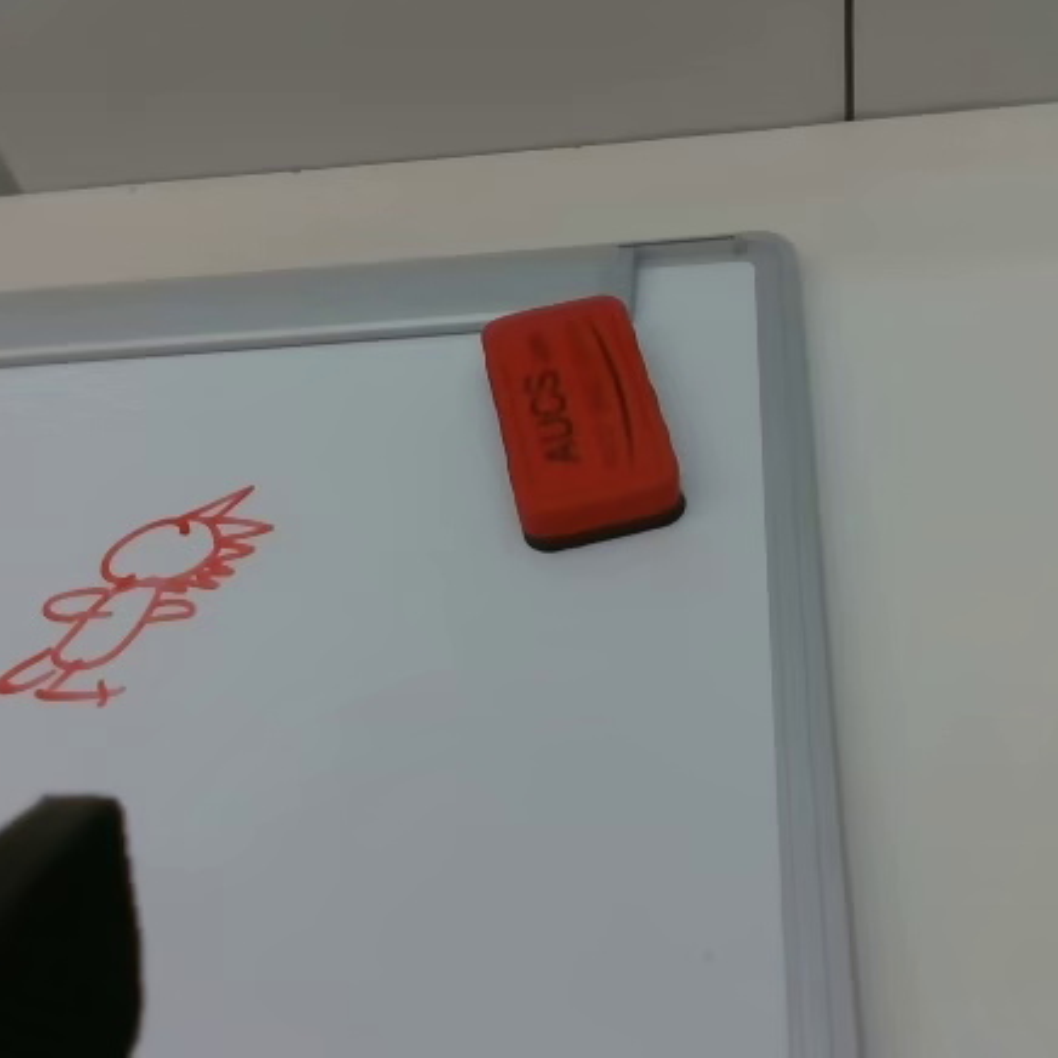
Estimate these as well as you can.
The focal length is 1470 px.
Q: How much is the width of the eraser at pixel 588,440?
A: 5.6 cm.
